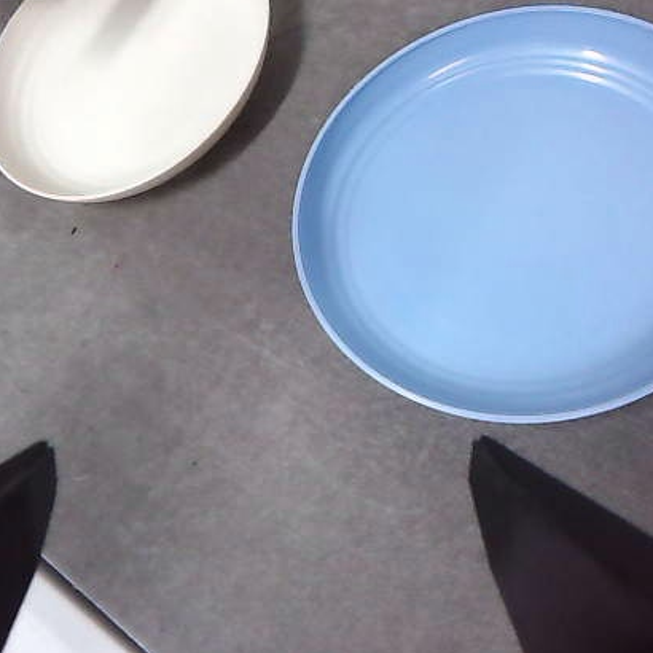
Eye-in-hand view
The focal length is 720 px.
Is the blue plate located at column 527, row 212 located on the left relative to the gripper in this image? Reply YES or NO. NO
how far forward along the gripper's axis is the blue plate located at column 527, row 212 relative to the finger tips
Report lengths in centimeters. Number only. 21.8
